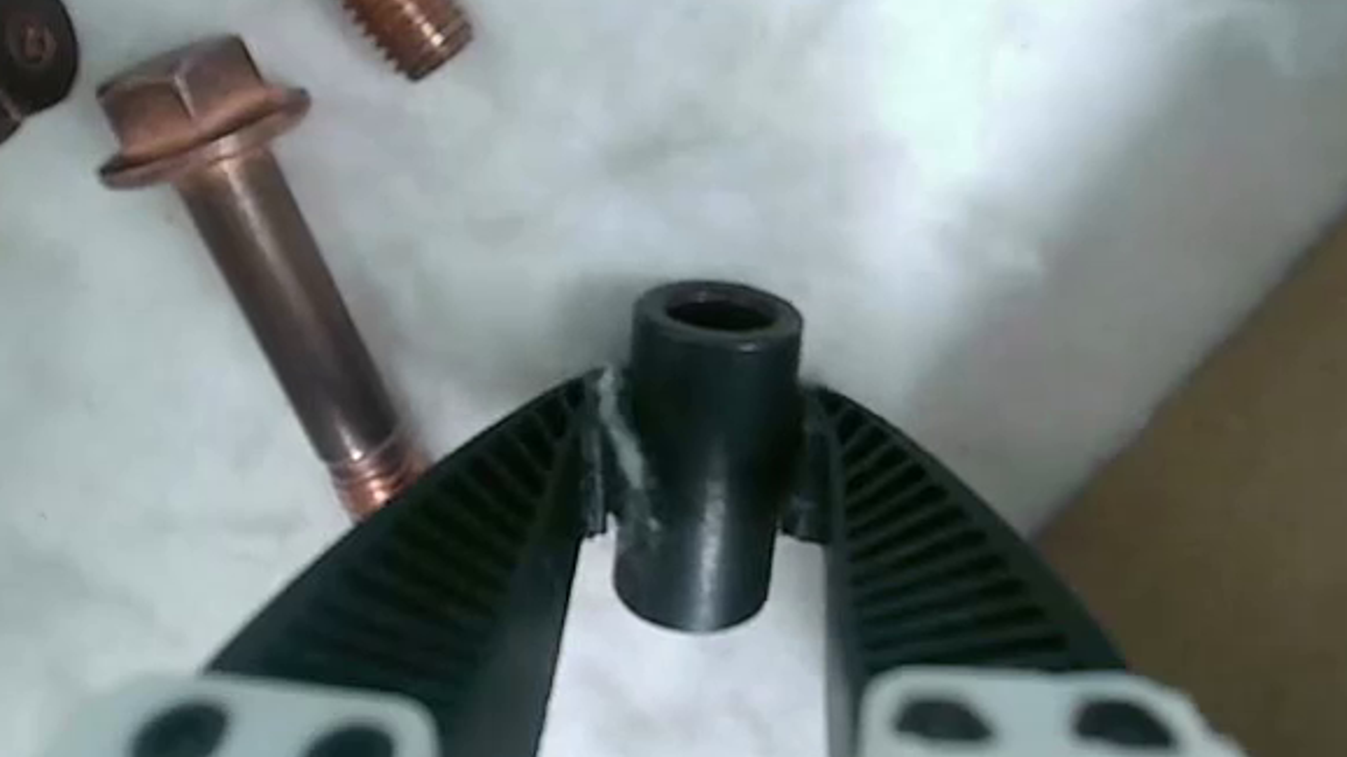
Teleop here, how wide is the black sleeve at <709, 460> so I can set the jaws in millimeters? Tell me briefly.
For the black sleeve at <709, 460>, the width is 28 mm.
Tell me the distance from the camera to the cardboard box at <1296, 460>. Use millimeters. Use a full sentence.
In camera coordinates, the cardboard box at <1296, 460> has a depth of 116 mm.
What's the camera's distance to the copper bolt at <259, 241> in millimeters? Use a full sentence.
Relative to the camera, the copper bolt at <259, 241> sits at a depth of 123 mm.
